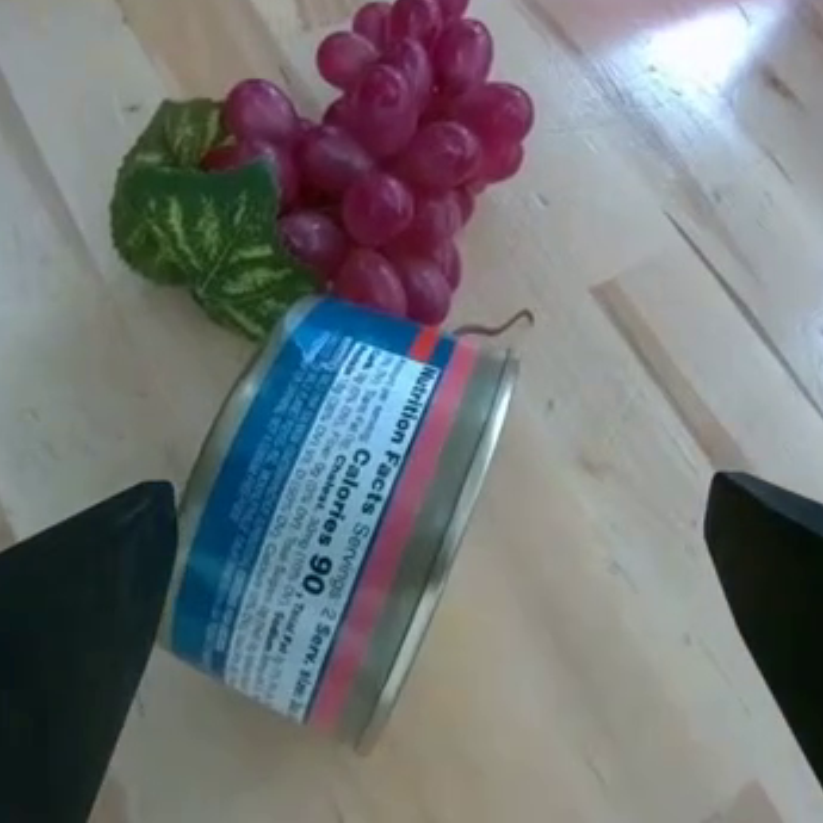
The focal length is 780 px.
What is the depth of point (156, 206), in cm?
19.2
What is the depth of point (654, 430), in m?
0.229
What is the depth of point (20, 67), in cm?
24.3
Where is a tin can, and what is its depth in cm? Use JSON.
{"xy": [339, 552], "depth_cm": 12.1}
